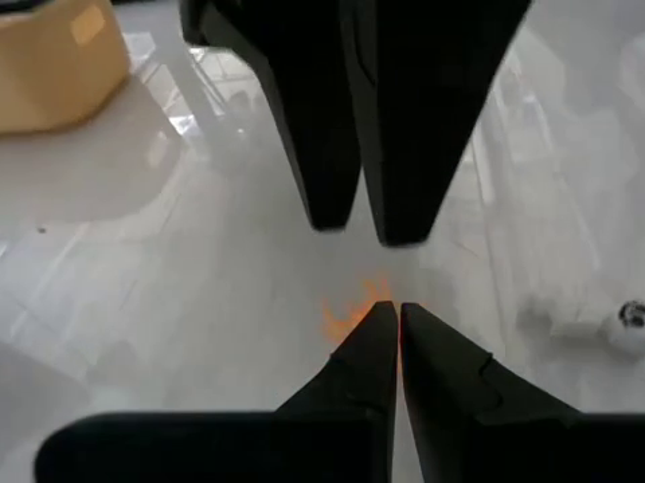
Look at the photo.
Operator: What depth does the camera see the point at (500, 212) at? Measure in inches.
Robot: 6.1 in
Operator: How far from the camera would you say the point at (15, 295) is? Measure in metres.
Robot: 0.176 m
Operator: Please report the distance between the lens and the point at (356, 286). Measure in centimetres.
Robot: 14.5 cm
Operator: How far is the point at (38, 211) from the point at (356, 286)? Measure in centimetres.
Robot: 16.2 cm
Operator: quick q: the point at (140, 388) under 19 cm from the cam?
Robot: Yes
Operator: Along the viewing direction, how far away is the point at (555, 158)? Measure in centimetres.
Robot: 16.7 cm
